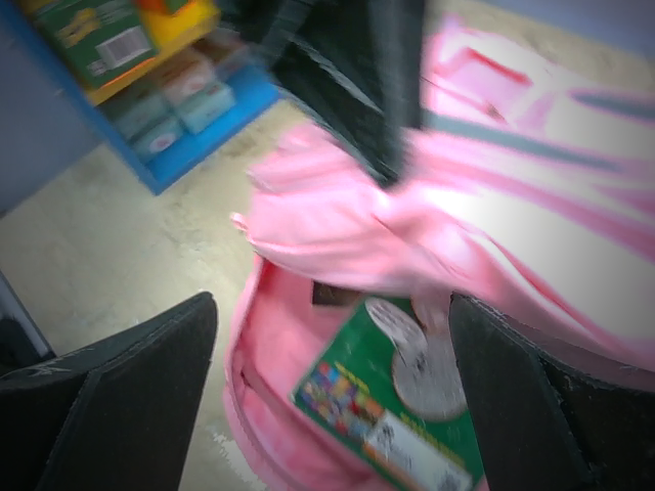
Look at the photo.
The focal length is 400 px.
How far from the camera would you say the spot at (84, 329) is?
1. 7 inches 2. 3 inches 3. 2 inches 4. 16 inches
4
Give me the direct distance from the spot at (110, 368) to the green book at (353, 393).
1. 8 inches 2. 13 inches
1
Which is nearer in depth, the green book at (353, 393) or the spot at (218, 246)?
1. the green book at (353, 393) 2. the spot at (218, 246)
1
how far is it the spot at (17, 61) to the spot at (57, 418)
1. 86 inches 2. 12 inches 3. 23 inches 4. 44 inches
3
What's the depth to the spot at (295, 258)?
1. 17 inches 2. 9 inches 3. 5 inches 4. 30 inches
2
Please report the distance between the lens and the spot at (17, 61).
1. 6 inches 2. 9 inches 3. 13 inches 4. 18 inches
4
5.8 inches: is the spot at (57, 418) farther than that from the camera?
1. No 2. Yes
1
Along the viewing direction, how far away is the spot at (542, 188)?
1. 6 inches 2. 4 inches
1
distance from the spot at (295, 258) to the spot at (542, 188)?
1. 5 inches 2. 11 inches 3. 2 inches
1
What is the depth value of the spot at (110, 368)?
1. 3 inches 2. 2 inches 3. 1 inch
1
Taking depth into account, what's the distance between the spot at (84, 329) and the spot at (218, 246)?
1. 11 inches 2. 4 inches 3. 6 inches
3
